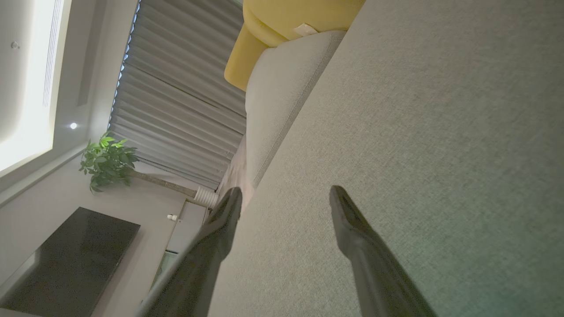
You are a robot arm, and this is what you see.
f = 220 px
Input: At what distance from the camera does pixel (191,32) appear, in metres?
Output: roughly 3.18m
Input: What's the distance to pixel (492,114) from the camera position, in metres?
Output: roughly 0.12m
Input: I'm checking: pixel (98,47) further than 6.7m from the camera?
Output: no
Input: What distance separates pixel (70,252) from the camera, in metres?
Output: roughly 2.11m
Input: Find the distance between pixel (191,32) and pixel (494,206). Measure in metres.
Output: roughly 4.03m
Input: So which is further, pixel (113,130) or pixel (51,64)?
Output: pixel (113,130)
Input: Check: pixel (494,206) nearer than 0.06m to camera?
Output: no
